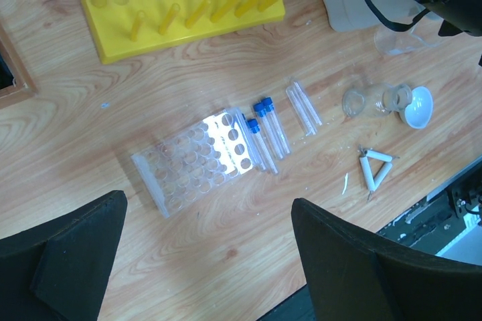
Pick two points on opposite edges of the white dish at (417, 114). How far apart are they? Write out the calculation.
Real span ≈ 6.3 cm
Edge pixels: (409, 126), (429, 91)
Span in the image = √((429 − 409)² + (126 − 91)²) = 40 px
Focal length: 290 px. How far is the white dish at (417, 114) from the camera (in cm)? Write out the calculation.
Depth = focal length × real span / span in the image = 290 × 6.3 / 40 = 45.7 cm
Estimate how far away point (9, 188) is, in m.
0.293
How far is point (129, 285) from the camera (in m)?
0.347
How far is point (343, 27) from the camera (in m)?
0.383
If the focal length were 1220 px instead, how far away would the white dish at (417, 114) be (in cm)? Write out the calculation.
Depth = focal length × real span / span in the image = 1220 × 6.3 / 40 = 192.2 cm
